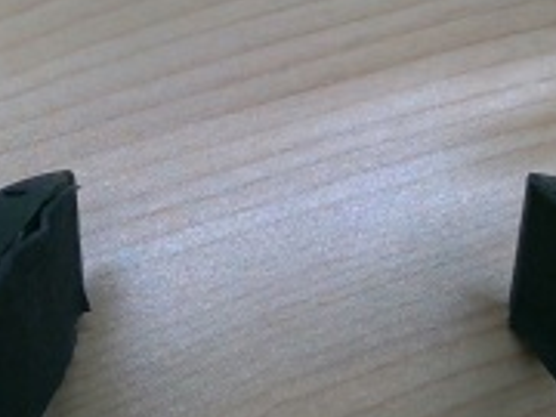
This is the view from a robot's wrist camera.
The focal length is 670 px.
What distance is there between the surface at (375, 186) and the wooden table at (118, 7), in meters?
0.063 meters

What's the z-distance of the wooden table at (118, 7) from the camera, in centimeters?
13.2 centimeters

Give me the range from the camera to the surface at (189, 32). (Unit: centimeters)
13.0 centimeters

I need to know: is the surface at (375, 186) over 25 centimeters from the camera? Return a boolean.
False

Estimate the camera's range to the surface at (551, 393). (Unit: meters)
0.103 meters

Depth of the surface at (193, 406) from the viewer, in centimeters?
9.8 centimeters

